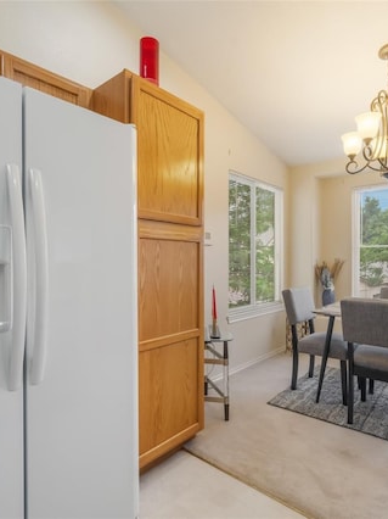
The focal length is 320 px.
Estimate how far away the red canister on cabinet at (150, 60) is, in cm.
198.9
